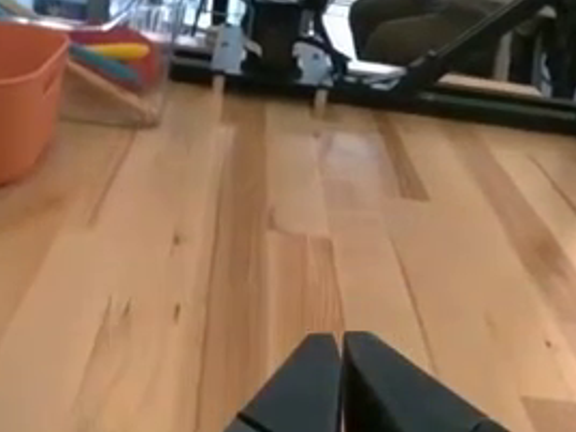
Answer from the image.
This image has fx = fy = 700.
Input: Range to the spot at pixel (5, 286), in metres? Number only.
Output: 0.374
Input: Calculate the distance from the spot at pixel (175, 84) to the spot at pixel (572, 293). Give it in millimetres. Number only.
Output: 440
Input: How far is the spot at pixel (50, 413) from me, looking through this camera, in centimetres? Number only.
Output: 29.8
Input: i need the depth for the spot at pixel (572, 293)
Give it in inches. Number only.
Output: 18.2
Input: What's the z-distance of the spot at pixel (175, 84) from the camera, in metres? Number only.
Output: 0.718
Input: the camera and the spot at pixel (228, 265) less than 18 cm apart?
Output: no
